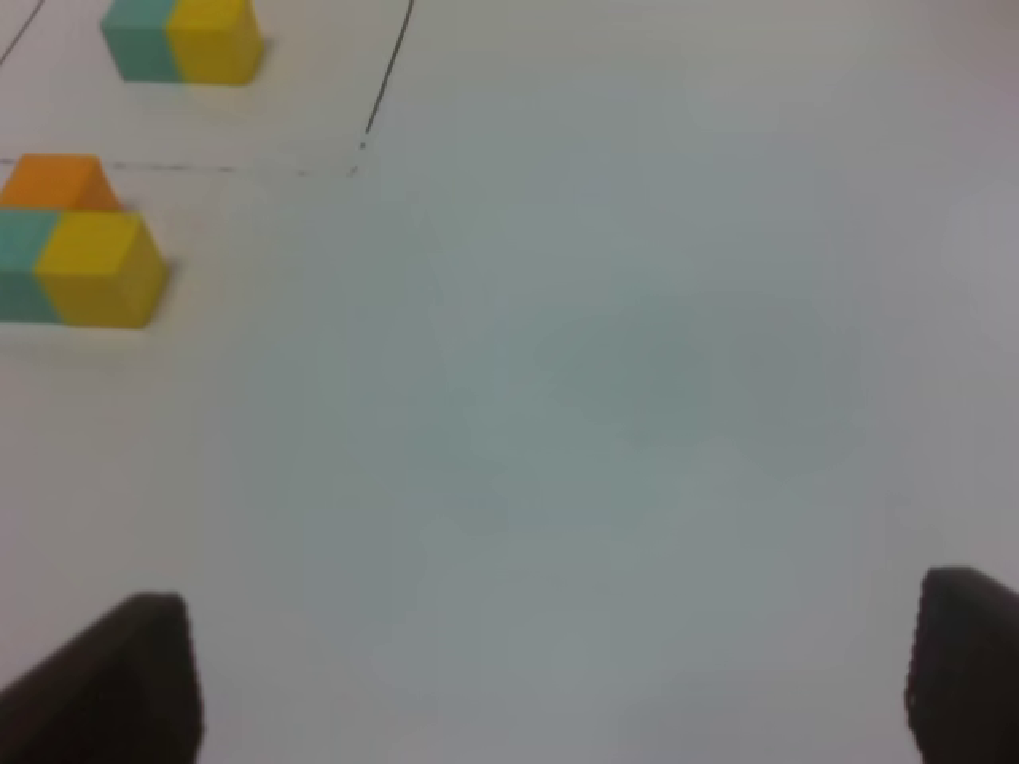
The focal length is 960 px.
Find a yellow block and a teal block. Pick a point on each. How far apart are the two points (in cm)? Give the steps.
Yellow block: at (101, 269), depth ≈ 40.1 cm
Teal block: at (26, 229), depth ≈ 41.7 cm
Difference in the image plane ≈ 4.3 cm
Depth difference = 41.7 − 40.1 = 1.6 cm
Straight-line distance = √(difference in the image plane² + depth difference²) = √(4.3² + 1.6²) = 4.6 cm
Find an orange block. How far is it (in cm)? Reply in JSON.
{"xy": [48, 182], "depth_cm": 44.0}
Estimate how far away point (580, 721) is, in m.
0.314
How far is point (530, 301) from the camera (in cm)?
43.0
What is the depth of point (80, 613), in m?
0.345
